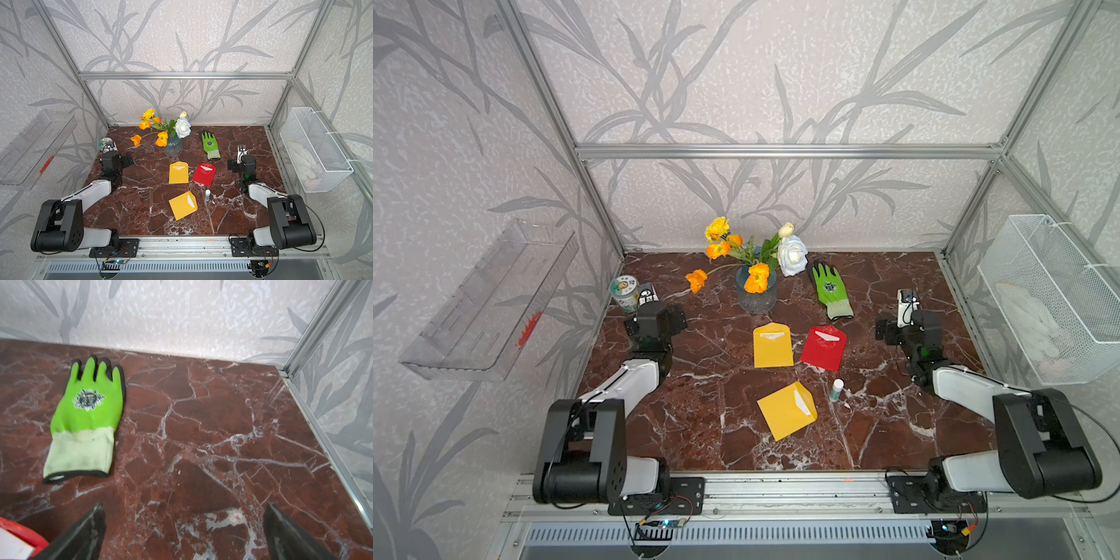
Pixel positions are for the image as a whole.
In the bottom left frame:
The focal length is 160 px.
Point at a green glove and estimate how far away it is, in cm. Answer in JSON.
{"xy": [87, 399], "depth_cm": 26.3}
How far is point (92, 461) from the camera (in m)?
0.209
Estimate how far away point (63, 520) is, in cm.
17.9
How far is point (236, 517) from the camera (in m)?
0.200
